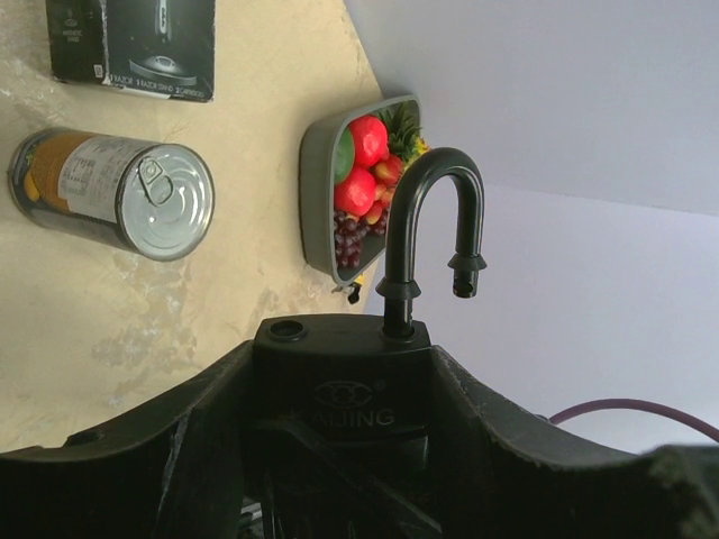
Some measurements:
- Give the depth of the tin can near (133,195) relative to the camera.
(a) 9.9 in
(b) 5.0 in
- (a)
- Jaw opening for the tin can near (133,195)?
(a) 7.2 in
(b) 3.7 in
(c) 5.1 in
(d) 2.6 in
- (d)
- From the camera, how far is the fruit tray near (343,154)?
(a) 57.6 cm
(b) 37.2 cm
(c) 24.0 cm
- (a)
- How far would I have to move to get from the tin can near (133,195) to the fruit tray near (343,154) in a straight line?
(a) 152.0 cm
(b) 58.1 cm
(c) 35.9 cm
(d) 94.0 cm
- (c)
